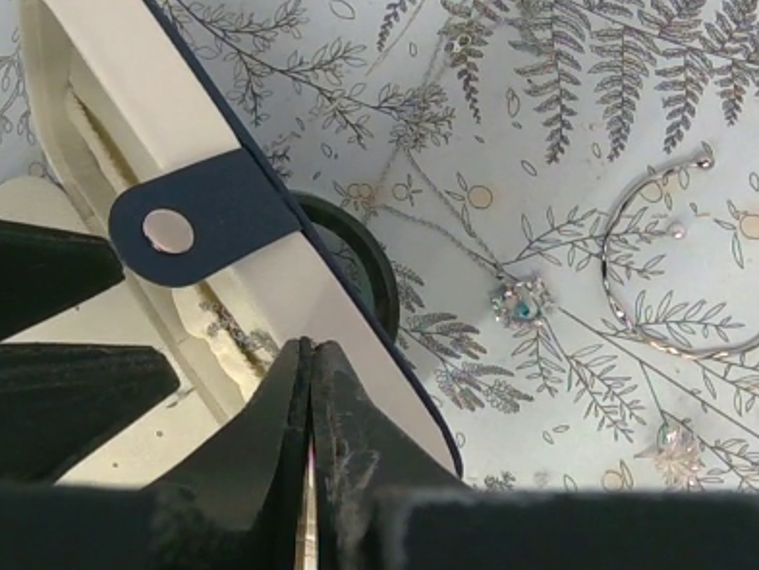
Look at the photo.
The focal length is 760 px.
forward fingertip travel left to the floral cloth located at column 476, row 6 - 6.0 inches
left or right from the gripper to the floral cloth - right
